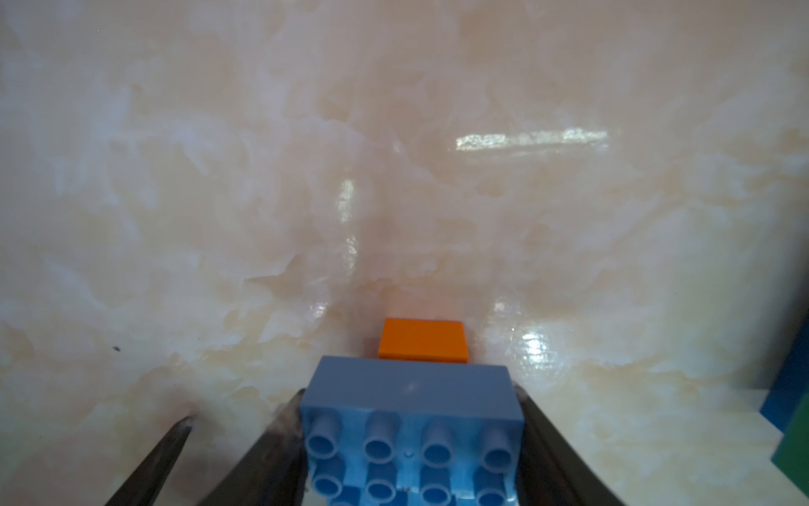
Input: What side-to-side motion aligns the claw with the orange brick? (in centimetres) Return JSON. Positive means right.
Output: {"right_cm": 0.4}
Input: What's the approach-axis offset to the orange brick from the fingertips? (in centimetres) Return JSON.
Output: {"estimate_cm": 1.5}
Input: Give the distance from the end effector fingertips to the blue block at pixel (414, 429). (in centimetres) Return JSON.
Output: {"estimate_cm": 2.5}
